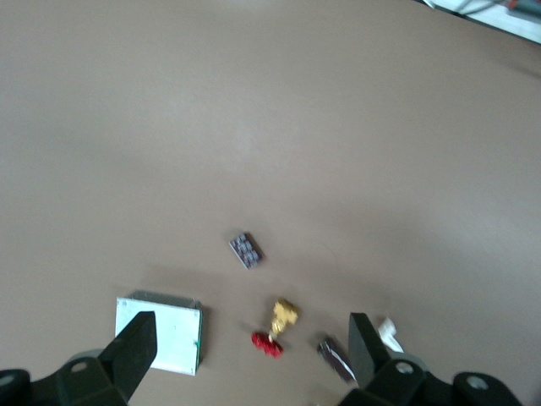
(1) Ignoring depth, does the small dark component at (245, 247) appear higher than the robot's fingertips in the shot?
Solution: Yes.
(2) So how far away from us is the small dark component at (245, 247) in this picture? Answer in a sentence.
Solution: From the viewpoint of this photo, the small dark component at (245, 247) is 46.6 cm away.
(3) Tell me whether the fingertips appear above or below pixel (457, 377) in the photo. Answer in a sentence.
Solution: In the photo, the fingertips are above pixel (457, 377).
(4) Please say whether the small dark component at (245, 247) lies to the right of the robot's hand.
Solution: No.
